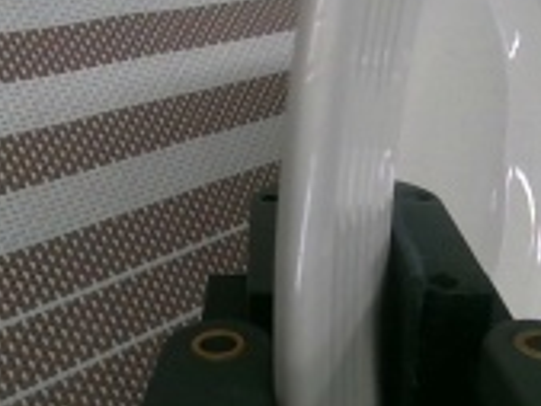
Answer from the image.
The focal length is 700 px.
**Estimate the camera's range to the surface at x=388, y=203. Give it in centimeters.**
It's 8.8 cm away.

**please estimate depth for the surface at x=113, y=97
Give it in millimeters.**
The surface at x=113, y=97 sits about 157 mm away.

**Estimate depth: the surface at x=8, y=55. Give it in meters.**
Roughly 0.147 m.

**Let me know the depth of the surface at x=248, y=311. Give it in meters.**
Close to 0.090 m.

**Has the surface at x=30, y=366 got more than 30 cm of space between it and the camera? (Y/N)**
N

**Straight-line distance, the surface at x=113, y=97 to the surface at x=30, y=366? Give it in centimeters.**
approx 6.3 cm

